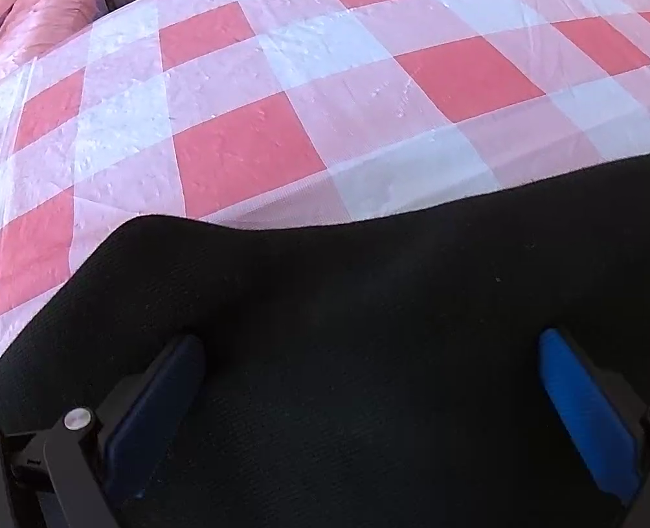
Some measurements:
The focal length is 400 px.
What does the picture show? A gripper with two blue-padded fingers is over black fabric, with a red, pink and white checked cloth behind it.
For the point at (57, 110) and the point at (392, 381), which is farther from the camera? the point at (57, 110)
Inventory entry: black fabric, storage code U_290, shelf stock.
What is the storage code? The storage code is U_290.
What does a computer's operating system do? It manages the computer's hardware and runs its programs.
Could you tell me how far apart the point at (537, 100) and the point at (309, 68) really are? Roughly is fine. 11 cm
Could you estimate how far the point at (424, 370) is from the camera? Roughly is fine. 10 cm
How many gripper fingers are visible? There are two gripper fingers.
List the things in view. Black fabric, checked cloth, gripper fingers, pink material
